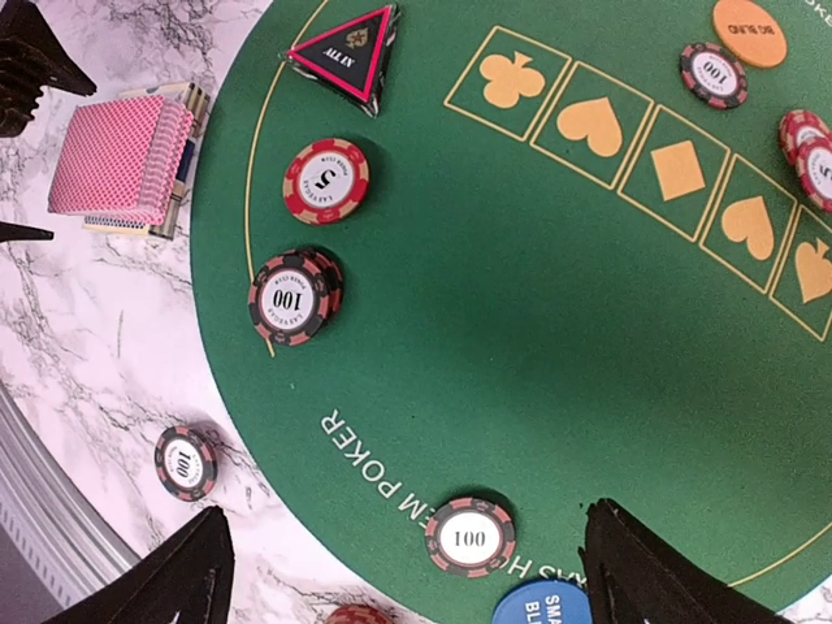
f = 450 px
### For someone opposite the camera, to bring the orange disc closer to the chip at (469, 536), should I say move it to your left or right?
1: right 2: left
1

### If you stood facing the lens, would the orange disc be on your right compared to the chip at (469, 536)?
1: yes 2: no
2

